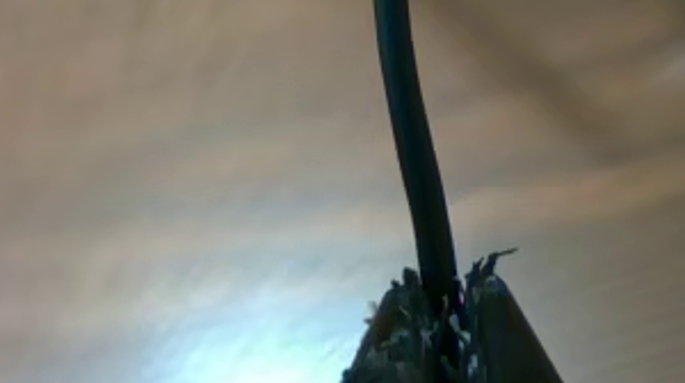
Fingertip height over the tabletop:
12 centimetres
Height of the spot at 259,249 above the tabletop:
0 centimetres
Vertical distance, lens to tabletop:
21 centimetres
